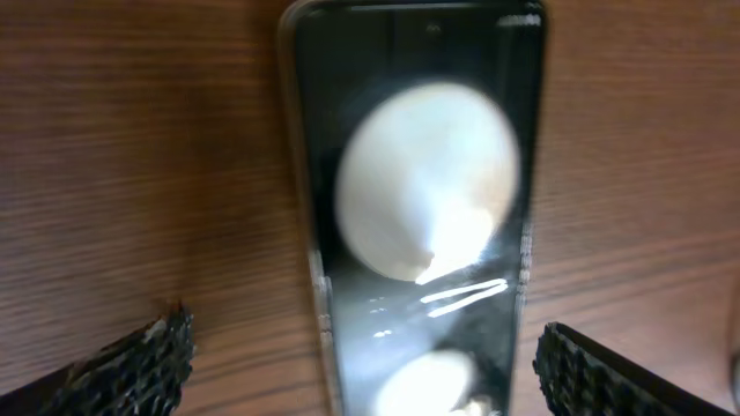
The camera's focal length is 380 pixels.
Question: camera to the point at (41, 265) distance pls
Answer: 0.084 m

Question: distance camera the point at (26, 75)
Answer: 0.073 m

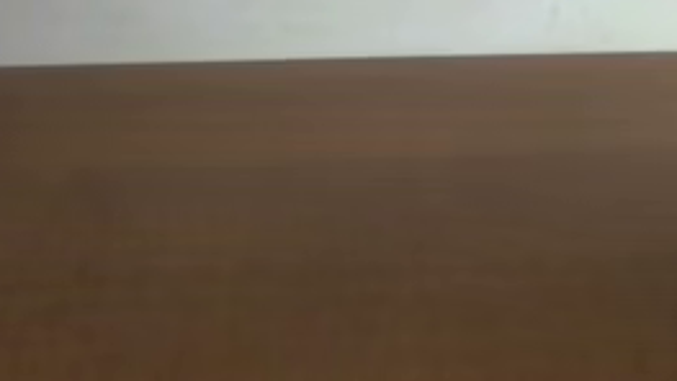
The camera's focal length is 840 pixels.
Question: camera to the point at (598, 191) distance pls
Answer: 0.449 m

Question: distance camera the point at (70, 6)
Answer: 0.614 m

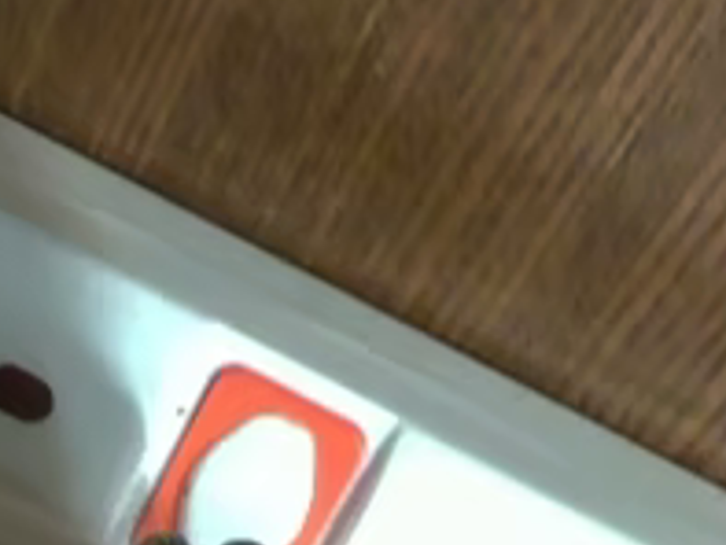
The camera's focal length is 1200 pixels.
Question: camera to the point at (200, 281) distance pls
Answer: 0.115 m

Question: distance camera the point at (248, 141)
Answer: 0.125 m

